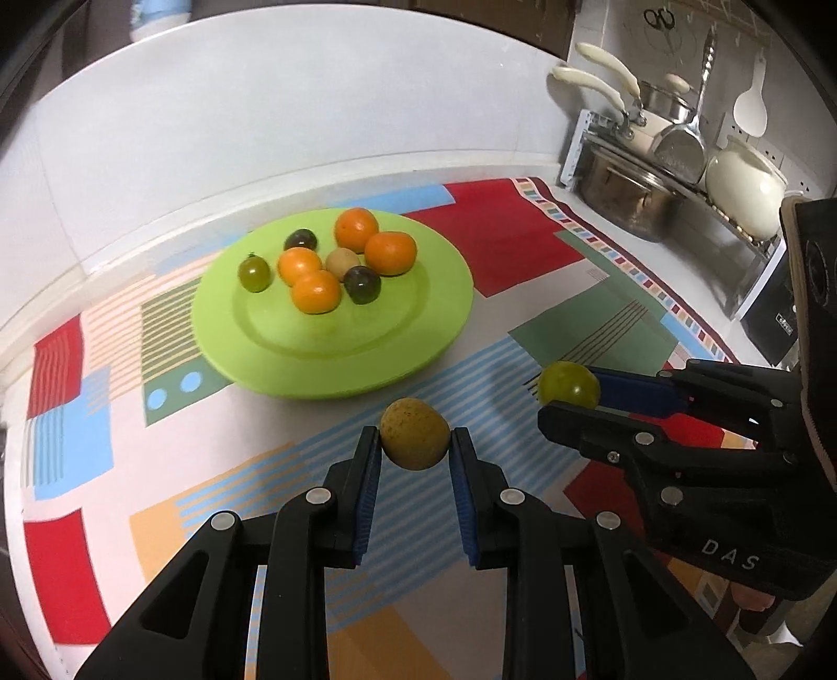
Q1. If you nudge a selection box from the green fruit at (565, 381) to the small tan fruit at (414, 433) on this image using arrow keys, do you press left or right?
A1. left

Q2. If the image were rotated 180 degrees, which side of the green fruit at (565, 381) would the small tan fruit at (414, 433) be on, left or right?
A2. right

